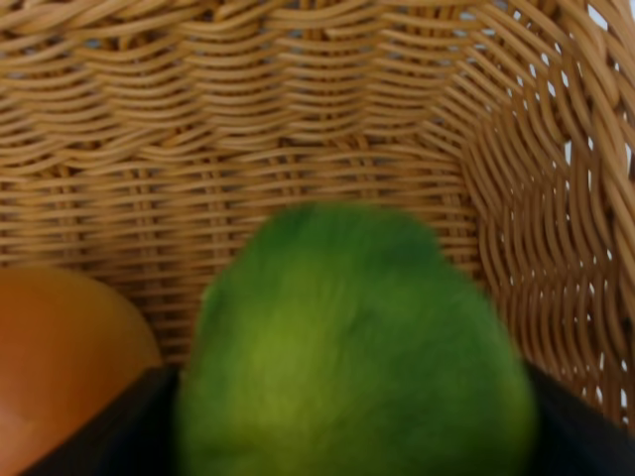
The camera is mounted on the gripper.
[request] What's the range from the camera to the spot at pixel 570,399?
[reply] Estimated at 10.8 cm.
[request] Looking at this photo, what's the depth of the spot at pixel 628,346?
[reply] The camera is 15.1 cm from the spot at pixel 628,346.
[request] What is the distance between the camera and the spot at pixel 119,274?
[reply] Estimated at 20.9 cm.
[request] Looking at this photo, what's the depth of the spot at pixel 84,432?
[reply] 9.9 cm or so.
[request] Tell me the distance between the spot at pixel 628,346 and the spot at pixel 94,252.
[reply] They're about 16.8 cm apart.
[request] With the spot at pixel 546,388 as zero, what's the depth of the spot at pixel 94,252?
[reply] Roughly 9.7 cm.
